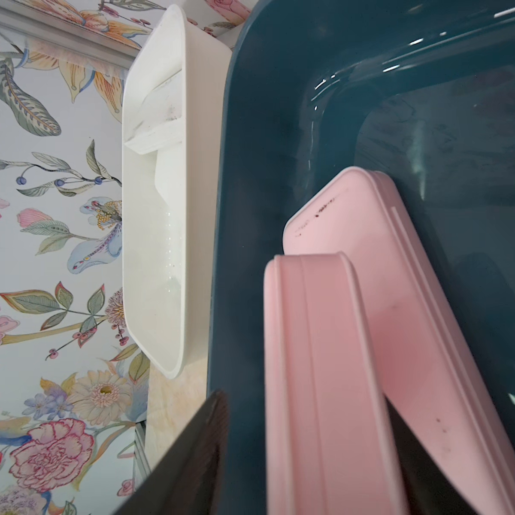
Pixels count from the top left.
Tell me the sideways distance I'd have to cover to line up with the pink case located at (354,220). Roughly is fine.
right: 30 mm
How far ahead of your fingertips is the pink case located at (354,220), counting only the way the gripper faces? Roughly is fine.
84 mm
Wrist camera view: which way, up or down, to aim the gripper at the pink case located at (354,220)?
up
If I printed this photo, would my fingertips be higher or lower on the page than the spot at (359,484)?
higher
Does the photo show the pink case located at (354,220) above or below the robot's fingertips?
above
